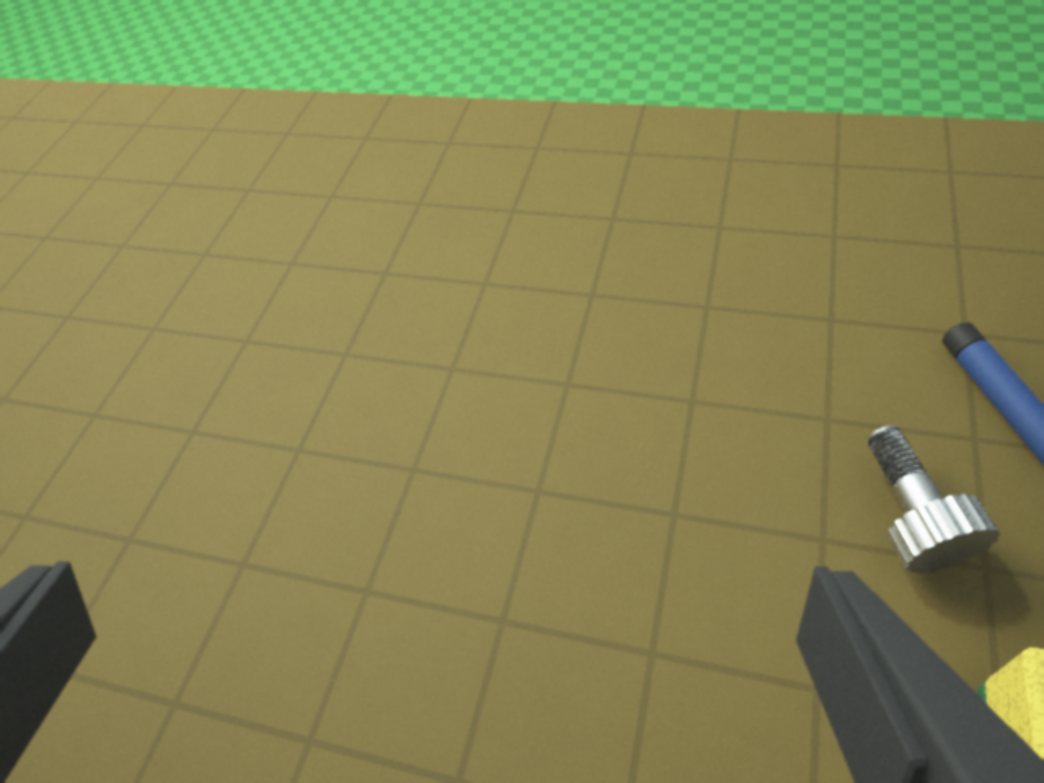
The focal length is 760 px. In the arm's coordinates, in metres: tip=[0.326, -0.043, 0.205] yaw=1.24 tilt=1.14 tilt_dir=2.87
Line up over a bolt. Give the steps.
Bolt: pixel (928, 516)
Spot straight below the gripper: (541, 773)
Gap right in the picture ≈ 0.121 m
Gap up in the picture ≈ 0.063 m
Picture right, in the arm's axes = (cos(yaw), sin(yaw)) = (cos(1.24), sin(1.24)) = (0.325, 0.946)
Picture up, in the arm's axes = (-sin(yaw), cos(yaw)) = (-0.946, 0.325)
Move = gap right × picture right + gap up × picture up = 0.121 × (0.325, 0.946) + 0.063 × (-0.946, 0.325) = (-0.020, 0.135) m
New position = tip + move = (0.326, -0.043) + (-0.020, 0.135) = (0.306, 0.092) m
Length of the move = √((-0.020)² + 0.135²) = 0.136 m
Lined up before the move (within 0.02 m)? 0.136 ≥ 0.02, so no
